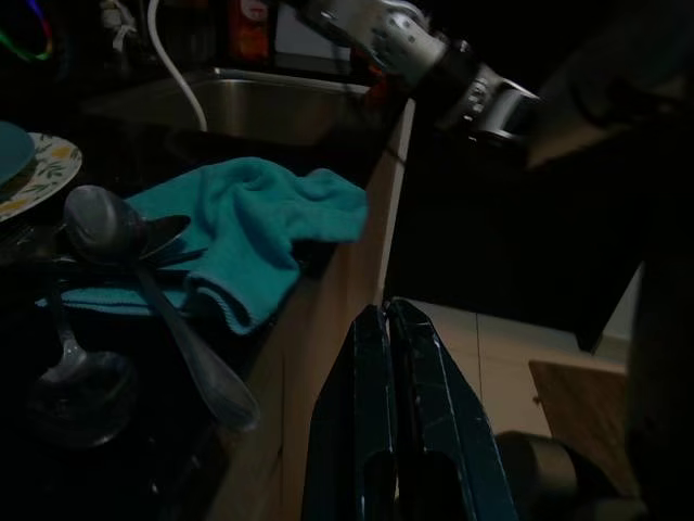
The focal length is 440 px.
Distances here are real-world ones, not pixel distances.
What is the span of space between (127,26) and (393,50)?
0.58 metres

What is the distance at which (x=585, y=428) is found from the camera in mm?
1160

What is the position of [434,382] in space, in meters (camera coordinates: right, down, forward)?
(0.014, 0.022, 0.075)

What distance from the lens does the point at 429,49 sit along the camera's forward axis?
0.35 meters

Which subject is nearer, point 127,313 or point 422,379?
point 422,379

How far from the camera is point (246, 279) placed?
24.0cm

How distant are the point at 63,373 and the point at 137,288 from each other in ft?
0.23

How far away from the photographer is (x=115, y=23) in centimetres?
71.1

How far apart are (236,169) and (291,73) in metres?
0.74

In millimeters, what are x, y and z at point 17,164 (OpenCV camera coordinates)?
(-234, -62, 305)

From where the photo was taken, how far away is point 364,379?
0.08m

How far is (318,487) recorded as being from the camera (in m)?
0.06

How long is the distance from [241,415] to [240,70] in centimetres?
94.1

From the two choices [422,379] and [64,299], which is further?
[64,299]

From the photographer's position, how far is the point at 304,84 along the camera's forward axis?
3.046ft

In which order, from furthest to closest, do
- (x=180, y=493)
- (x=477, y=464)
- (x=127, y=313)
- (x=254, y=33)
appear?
1. (x=254, y=33)
2. (x=127, y=313)
3. (x=180, y=493)
4. (x=477, y=464)

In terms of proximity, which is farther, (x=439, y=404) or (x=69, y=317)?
(x=69, y=317)

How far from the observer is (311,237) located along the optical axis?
0.32 metres

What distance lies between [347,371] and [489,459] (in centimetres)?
2.9

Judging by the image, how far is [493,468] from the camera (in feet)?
0.21

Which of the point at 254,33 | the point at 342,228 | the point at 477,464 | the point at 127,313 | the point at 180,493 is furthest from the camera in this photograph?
the point at 254,33

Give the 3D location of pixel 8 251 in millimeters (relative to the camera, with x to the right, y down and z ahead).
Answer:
(-196, -2, 248)

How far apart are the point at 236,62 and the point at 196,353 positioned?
98.1 centimetres
